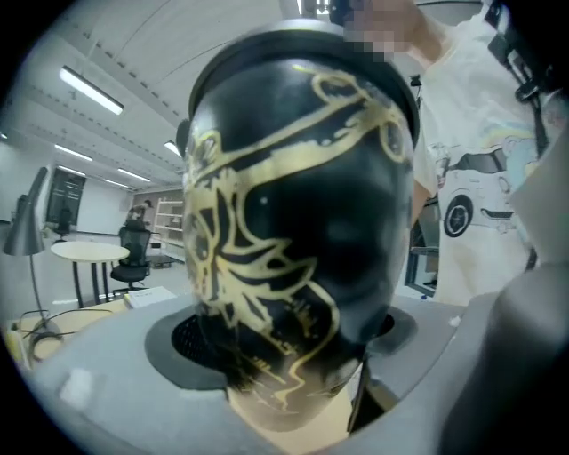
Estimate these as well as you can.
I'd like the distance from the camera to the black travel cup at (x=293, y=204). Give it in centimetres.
It's about 8.1 centimetres away.

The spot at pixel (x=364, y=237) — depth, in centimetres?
It's about 8.6 centimetres away.

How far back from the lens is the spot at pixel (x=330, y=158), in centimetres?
Depth: 7.9 centimetres.

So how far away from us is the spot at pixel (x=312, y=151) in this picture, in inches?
Roughly 3.1 inches from the viewpoint.

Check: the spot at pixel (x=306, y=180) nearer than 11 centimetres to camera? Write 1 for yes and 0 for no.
1

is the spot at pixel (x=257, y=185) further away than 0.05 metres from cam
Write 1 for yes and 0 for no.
1

